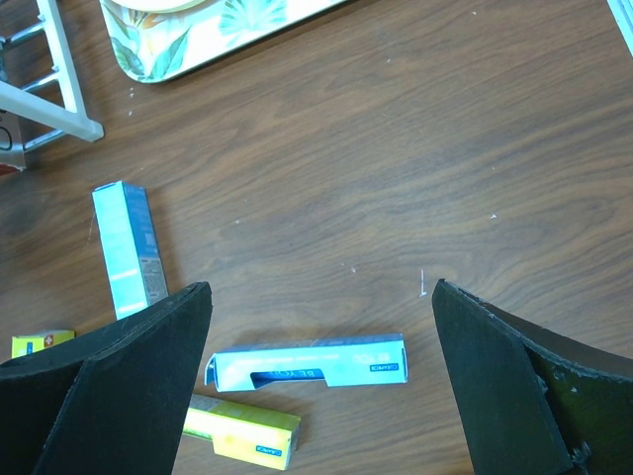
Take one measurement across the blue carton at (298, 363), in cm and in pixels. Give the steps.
Real span ≈ 17.0 cm
Endpoints: (206, 370), (405, 357)
Span in the image = √((405 − 206)² + (370 − 357)²) = 199 px
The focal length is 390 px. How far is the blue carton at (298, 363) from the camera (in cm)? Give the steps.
Depth = focal length × real span / span in the image = 390 × 17.0 / 199 = 33.3 cm
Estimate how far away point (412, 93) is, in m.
0.35
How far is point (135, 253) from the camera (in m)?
0.35
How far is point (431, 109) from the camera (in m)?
0.35
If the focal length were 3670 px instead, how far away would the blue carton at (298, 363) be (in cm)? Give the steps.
Depth = focal length × real span / span in the image = 3670 × 17.0 / 199 = 313.5 cm
